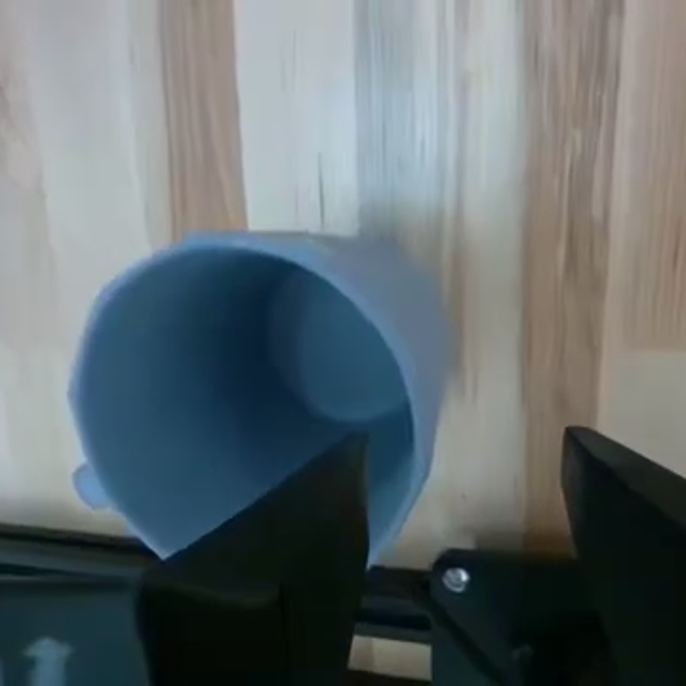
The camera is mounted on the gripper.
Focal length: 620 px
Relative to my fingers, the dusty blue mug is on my left.
